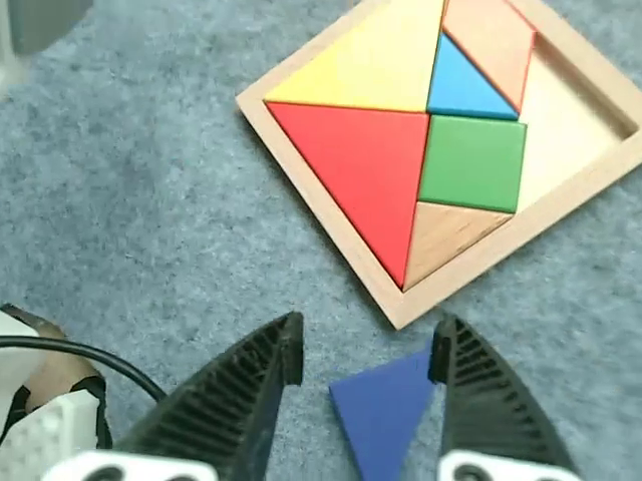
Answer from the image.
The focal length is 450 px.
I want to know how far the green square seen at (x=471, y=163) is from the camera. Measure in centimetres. 16.7 cm.
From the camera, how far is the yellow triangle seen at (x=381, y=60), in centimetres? 18.0 cm.
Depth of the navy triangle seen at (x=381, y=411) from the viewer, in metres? 0.160 m.
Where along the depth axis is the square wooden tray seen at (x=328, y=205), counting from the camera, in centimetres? 17.7 cm.
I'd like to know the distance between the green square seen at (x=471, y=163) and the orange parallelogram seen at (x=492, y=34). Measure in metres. 0.053 m.
